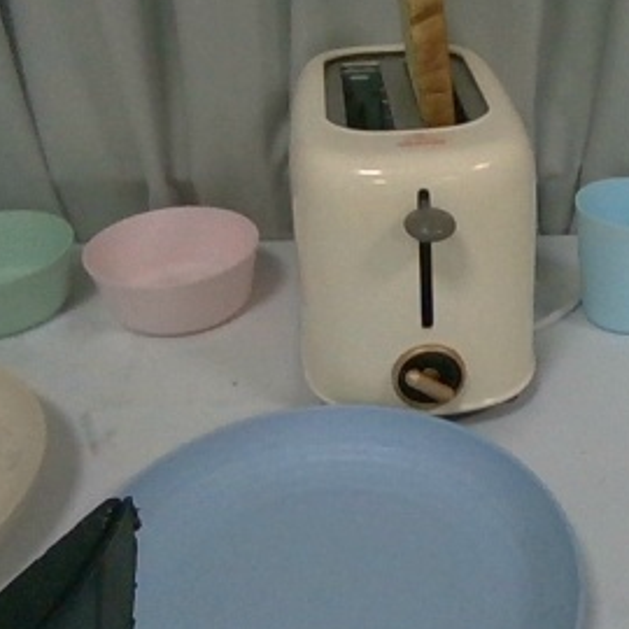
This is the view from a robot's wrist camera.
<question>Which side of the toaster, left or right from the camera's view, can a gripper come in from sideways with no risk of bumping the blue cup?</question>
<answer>left</answer>
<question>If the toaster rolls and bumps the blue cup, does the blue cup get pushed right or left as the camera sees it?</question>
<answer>right</answer>
